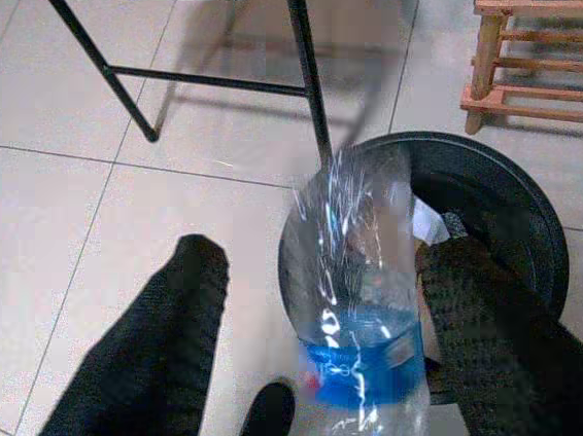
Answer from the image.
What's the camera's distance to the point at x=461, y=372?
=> Around 80 mm.
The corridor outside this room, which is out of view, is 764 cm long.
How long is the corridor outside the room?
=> 764 cm
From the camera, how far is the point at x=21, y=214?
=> 930 mm.
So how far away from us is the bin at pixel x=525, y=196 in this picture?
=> Depth: 370 mm.
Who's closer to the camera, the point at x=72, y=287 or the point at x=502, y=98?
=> Closer: the point at x=502, y=98
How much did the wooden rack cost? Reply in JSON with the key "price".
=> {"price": "can't tell from the photo"}
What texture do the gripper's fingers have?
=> Bumpy, with small raised ridges
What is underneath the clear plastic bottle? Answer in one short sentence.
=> A round black bin is underneath the bottle.
